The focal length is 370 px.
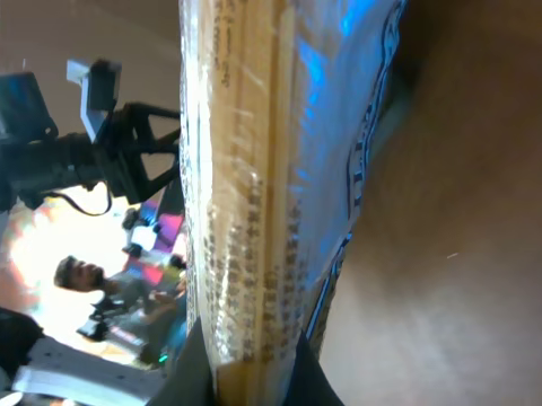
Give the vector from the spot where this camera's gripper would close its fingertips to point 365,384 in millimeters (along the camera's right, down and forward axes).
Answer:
(104, 153, 291)

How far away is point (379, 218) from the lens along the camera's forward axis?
489mm

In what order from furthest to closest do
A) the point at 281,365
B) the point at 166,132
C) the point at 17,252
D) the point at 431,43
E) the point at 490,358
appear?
the point at 17,252 → the point at 431,43 → the point at 166,132 → the point at 490,358 → the point at 281,365

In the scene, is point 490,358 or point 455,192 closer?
point 490,358

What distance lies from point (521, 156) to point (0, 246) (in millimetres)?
560

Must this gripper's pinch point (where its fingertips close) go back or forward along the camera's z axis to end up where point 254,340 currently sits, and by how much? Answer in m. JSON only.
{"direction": "back", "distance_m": 0.032}

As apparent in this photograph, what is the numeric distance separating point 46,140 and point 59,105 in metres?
0.544

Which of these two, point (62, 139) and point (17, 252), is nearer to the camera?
point (62, 139)

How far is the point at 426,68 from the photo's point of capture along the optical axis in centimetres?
52.5

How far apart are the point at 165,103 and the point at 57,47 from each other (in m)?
0.273

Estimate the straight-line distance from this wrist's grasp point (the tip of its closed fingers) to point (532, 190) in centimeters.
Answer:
29.2

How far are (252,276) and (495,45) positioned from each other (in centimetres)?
45.8

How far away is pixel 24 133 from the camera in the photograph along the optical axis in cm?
36.6

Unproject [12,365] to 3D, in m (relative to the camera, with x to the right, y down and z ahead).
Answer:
(-0.342, 0.217, 0.459)

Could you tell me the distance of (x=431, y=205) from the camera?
39.8 cm

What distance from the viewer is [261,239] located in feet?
0.199

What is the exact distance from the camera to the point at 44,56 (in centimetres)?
80.7

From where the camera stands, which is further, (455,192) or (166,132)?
(166,132)

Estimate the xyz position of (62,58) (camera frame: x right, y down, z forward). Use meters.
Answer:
(-0.485, -0.338, 0.813)

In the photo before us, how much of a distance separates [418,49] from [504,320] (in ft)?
1.442

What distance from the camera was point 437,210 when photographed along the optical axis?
38.8cm

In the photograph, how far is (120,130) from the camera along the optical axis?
391 millimetres

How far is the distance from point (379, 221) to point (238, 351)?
447mm

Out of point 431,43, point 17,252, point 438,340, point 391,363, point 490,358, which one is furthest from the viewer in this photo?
point 17,252

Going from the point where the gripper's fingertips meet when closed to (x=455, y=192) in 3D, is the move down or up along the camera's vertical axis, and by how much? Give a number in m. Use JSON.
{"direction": "up", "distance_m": 0.045}

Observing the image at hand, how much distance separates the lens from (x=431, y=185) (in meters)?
0.412

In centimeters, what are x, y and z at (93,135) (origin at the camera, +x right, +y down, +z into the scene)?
(-18.0, -6.8, 35.8)
